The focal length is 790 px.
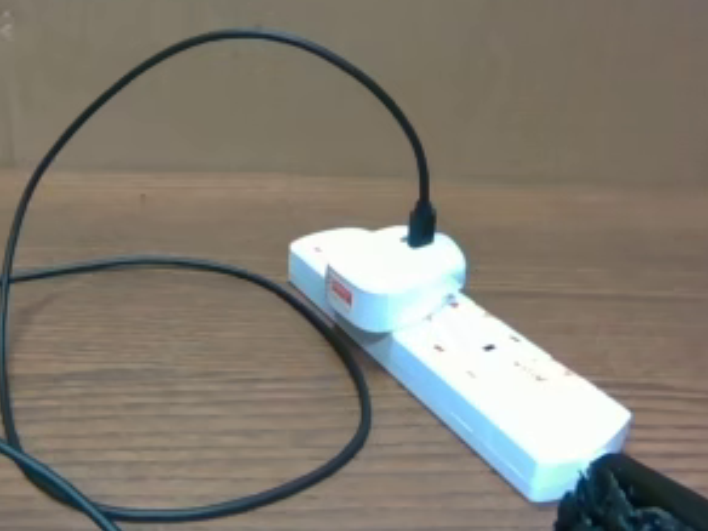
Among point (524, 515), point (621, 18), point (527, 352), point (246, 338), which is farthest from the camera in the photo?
point (621, 18)

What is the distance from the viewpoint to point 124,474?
0.334 meters

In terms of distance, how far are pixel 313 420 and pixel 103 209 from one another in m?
0.255

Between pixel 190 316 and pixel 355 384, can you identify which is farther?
pixel 190 316

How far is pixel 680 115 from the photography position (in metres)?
0.647

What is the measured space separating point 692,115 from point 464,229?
216mm

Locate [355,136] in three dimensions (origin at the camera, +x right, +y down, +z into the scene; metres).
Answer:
(-0.001, -0.101, 0.622)

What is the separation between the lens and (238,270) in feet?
1.601

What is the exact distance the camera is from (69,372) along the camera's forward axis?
386 mm

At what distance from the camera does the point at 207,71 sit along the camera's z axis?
1.907 feet

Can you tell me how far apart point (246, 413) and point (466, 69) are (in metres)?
0.344

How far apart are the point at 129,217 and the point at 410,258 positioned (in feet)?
0.741

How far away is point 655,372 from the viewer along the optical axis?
0.446 meters

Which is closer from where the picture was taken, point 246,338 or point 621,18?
point 246,338

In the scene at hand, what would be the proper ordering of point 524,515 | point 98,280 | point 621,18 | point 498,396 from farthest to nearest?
point 621,18 > point 98,280 > point 498,396 > point 524,515

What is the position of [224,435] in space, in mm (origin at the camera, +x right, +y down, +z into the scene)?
(-60, 78, 363)

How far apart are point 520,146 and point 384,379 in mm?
297

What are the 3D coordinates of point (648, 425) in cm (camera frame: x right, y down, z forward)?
(13.4, 7.4, 40.7)

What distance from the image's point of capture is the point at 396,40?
58.9cm

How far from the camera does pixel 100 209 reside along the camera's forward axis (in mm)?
544

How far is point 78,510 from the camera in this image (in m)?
0.315

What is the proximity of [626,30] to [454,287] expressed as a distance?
301 millimetres

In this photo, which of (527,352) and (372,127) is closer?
(527,352)
